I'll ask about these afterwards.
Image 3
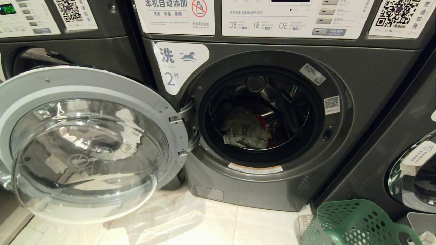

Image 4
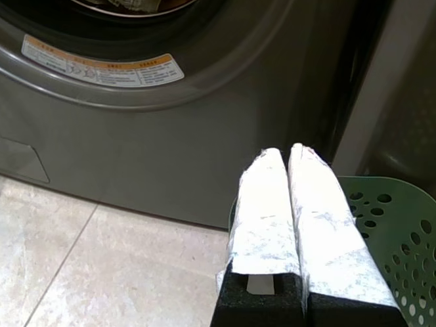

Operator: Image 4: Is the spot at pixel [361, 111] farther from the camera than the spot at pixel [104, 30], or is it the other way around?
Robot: spot at pixel [104, 30]
